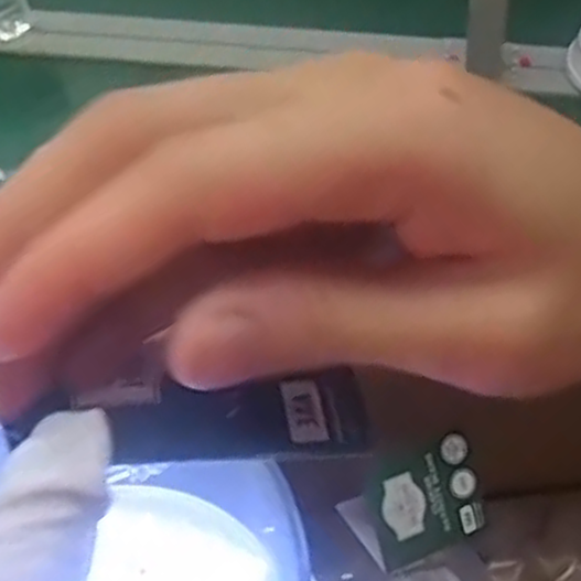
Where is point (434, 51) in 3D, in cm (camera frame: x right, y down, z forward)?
(17.8, -29.3, 102.4)

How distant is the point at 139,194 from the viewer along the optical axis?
0.448 feet

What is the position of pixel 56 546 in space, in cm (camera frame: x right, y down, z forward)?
(-3.7, 4.1, 14.0)

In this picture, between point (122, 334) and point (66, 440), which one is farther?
point (122, 334)

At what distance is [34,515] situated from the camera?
0.139 m

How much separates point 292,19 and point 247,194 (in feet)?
4.535

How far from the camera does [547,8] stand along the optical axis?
980 millimetres

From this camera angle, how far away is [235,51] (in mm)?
1106

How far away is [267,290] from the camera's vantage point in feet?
0.488

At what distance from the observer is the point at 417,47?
104.4cm

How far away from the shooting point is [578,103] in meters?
0.964

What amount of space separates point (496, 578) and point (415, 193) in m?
0.519

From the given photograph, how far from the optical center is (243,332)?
14.6 cm

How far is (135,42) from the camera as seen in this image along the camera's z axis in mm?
1115

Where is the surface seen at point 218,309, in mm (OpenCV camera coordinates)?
(-12, 3, 145)

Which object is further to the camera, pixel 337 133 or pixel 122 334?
pixel 122 334

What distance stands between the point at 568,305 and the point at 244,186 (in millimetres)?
63

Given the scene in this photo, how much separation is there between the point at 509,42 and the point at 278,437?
0.957 metres

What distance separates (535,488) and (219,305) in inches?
21.71

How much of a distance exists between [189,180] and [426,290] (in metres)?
0.046
